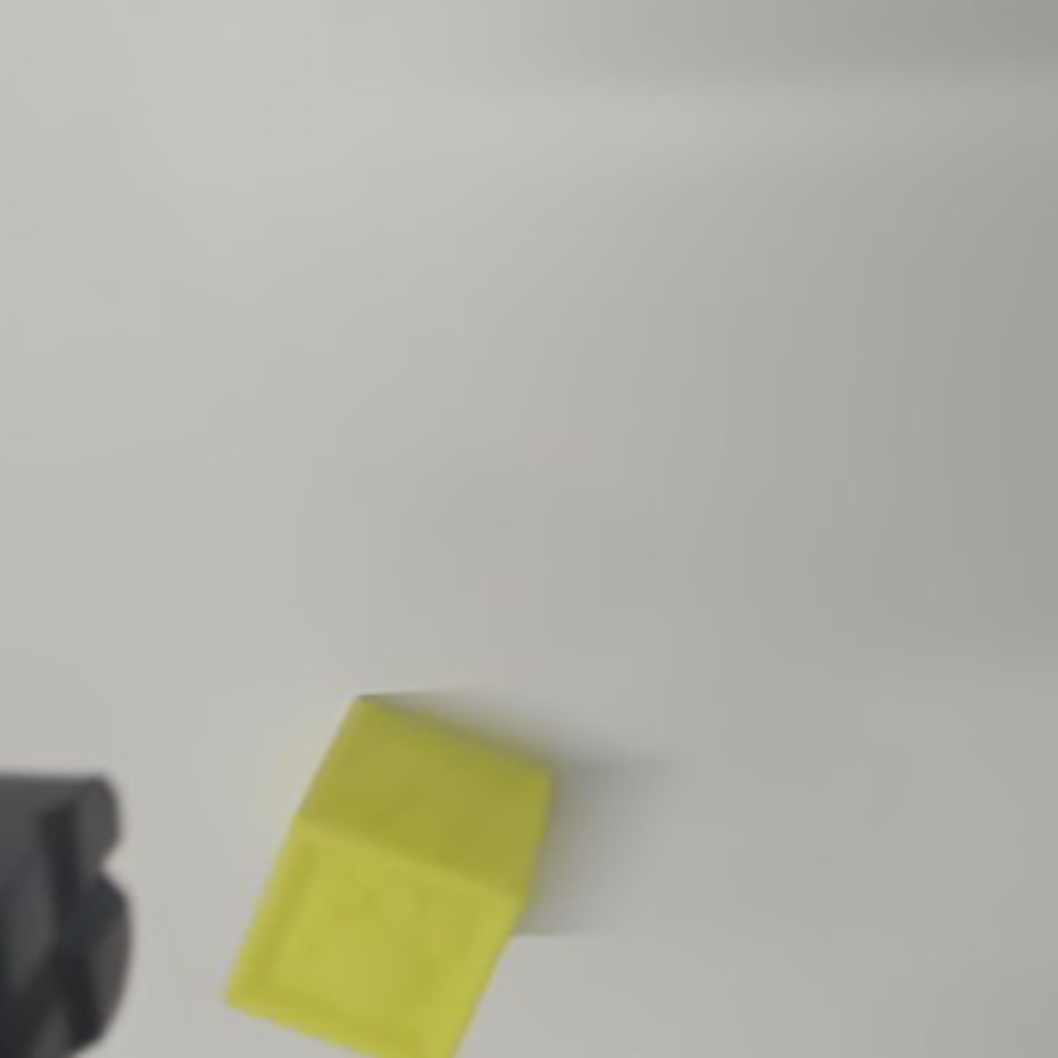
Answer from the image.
Report the depth value at the yellow cube.
[1] 14.0 inches [2] 22.7 inches [3] 36.9 inches [4] 8.6 inches
1
Edge to edge, how wide is the yellow cube?
[1] 1.4 inches [2] 2.1 inches
2
